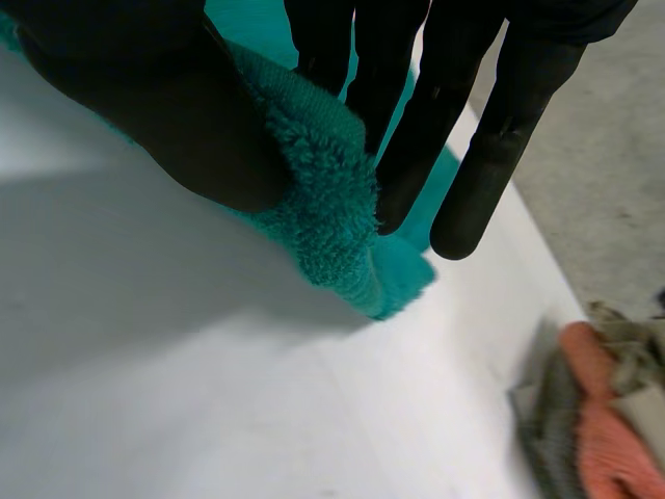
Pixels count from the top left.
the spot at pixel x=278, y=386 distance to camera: 17.3 cm.
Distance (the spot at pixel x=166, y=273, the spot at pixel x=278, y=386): 6.6 cm.
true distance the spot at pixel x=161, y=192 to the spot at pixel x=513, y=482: 28.6 cm.
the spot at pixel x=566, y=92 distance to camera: 56.5 cm.
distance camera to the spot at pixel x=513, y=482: 27.4 cm.
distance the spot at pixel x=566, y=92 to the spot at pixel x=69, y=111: 61.7 cm.
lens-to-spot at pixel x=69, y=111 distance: 15.5 cm.
